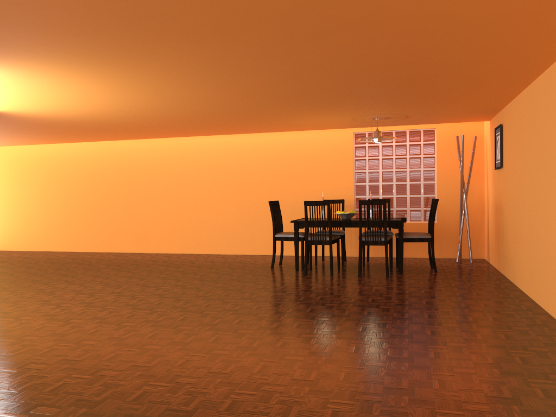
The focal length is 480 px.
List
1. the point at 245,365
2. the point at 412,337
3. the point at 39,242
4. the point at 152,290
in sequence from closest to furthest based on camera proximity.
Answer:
the point at 245,365
the point at 412,337
the point at 152,290
the point at 39,242

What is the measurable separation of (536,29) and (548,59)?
71 cm

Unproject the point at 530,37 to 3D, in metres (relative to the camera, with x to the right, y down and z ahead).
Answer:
(1.41, -0.95, 2.68)

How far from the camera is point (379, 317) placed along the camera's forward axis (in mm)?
3354

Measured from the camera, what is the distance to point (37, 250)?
8046 millimetres

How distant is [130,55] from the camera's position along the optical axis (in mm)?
2884

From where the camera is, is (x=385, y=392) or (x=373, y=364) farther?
(x=373, y=364)

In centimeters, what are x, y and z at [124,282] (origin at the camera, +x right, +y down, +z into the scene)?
(-156, 75, 491)

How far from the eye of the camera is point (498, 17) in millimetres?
2365

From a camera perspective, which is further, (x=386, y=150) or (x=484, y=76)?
(x=386, y=150)

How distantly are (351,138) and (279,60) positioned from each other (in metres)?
3.71

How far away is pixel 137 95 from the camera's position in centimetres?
403

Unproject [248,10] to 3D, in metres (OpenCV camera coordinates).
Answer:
(-0.13, -0.91, 2.22)

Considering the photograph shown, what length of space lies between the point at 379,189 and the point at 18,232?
6020 millimetres

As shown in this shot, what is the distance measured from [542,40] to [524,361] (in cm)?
178

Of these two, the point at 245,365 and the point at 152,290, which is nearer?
the point at 245,365

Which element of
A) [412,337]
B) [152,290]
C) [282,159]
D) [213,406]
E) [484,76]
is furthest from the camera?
[282,159]

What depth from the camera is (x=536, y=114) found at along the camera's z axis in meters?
3.68

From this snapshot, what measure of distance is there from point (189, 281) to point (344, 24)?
3.24 metres

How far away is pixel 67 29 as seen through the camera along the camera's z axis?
2.43m

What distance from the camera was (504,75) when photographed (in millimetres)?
3544

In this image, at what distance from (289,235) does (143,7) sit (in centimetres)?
373

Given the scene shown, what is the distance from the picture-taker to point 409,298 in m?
3.93
